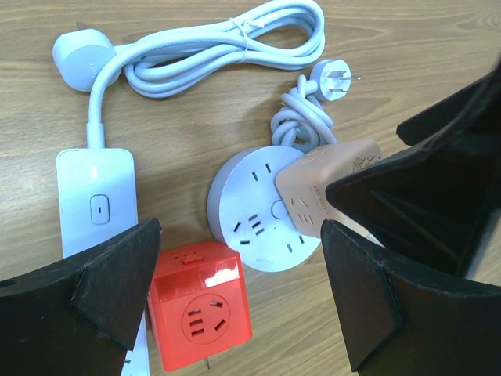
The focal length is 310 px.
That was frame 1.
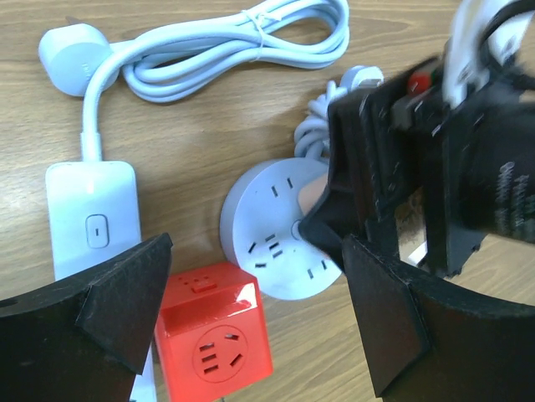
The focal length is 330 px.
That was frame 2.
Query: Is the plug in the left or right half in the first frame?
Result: left
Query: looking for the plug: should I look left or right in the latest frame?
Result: left
